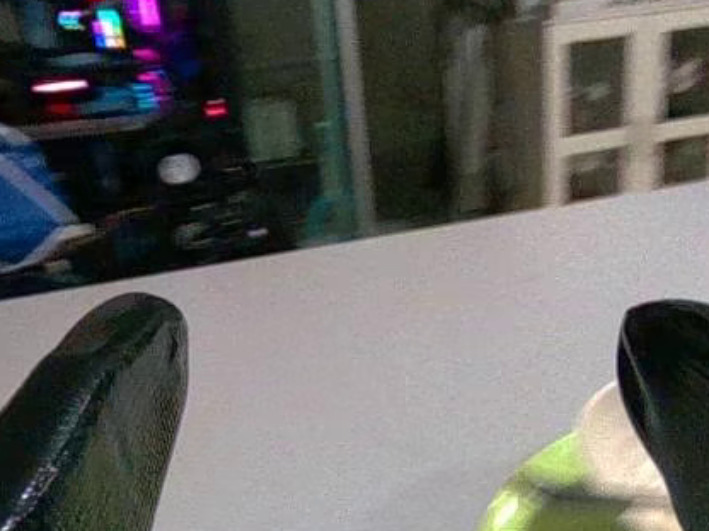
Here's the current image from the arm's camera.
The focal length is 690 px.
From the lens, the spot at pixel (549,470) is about 13.4 inches away.
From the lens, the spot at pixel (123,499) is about 2.8 inches away.
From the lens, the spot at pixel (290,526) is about 13.3 inches away.
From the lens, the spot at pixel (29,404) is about 2.7 inches away.
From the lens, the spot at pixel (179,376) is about 3.8 inches away.
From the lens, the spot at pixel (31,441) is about 2.5 inches away.
